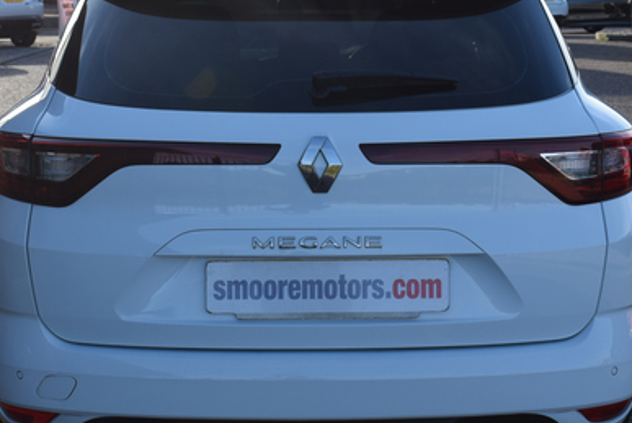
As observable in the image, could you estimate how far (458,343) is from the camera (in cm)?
244

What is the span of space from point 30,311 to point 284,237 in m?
0.68

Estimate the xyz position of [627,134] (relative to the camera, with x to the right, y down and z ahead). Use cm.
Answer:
(83, -21, 264)

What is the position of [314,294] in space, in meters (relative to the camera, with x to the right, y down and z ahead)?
(0.00, 0.20, 2.41)

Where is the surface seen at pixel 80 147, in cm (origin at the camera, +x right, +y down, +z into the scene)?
(-58, -16, 245)

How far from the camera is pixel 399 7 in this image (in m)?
2.68

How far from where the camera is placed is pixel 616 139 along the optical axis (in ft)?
8.46

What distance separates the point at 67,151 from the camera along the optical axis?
2.46m

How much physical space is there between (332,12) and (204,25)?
1.12 ft

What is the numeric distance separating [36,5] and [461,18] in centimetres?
2216

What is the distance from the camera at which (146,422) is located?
247 cm

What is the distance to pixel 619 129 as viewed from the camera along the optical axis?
8.61ft

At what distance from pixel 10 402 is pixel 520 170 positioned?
4.69 ft

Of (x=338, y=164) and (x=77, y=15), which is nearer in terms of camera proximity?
(x=338, y=164)

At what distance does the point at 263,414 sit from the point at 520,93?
1043 mm

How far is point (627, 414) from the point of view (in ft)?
8.81

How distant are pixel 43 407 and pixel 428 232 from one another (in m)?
1.07

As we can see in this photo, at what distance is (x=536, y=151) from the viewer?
2.45m

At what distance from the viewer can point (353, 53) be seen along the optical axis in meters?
2.56
